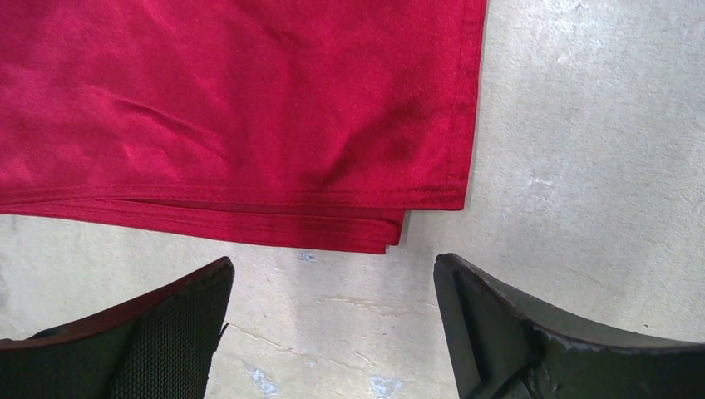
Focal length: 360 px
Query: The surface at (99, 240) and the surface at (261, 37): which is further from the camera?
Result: The surface at (99, 240).
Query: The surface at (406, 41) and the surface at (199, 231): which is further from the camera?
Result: The surface at (199, 231).
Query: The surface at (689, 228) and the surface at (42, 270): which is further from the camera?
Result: The surface at (42, 270).
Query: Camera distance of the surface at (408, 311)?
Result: 177 millimeters.
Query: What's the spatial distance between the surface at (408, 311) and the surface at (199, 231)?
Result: 111 millimeters.
